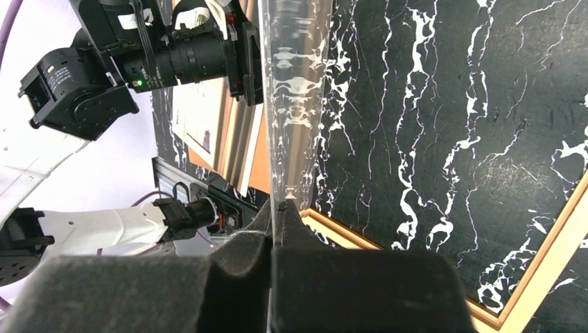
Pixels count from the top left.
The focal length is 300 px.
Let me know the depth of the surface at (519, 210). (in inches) 11.4 inches from the camera.
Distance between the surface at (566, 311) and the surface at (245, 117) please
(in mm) Close to 487 millimetres.
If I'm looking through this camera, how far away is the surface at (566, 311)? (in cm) It's about 28.4 centimetres away.
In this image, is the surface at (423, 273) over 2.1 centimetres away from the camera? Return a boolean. true
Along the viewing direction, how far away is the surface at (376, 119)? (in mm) Close to 372 millimetres.
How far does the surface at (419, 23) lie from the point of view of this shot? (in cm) Close to 31.2 centimetres.
